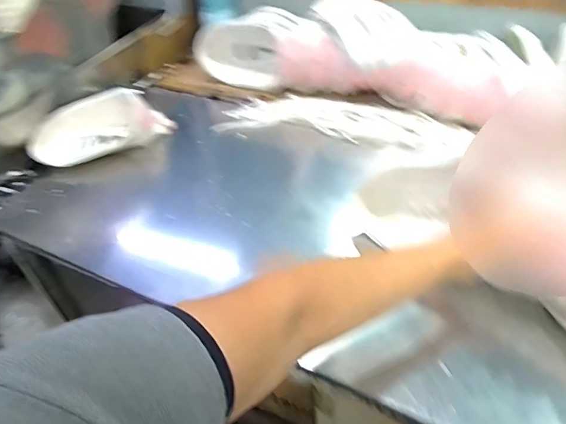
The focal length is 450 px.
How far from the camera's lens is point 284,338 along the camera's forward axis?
37.6 centimetres

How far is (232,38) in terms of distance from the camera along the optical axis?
99.1cm

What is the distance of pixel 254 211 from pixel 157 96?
369 mm

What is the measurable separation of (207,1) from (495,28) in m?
0.610

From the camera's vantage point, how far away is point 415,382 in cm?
50.2

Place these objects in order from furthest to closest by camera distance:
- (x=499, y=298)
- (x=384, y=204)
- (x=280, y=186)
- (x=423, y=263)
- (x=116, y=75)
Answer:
1. (x=280, y=186)
2. (x=116, y=75)
3. (x=384, y=204)
4. (x=499, y=298)
5. (x=423, y=263)

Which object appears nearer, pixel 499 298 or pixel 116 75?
pixel 499 298

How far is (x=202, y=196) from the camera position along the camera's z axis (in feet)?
3.615

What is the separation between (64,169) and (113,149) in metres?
0.098

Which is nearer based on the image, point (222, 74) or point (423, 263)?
point (423, 263)

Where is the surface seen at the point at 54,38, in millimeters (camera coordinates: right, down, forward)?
(-433, -329, 833)

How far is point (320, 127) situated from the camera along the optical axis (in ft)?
2.820

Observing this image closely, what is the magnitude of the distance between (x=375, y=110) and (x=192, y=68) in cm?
49.7

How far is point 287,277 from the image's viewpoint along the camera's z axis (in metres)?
0.394

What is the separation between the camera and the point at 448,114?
0.814 meters

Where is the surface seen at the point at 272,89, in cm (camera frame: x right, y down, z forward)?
(-2.4, -26.8, 97.8)

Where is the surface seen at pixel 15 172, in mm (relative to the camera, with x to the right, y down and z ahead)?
(-509, -75, 831)

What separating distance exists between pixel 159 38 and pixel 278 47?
296mm

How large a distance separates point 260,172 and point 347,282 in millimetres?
710

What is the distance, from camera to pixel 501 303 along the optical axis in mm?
562

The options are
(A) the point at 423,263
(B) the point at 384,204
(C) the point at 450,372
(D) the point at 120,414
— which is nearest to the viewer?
(D) the point at 120,414

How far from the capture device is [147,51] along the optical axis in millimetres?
1032
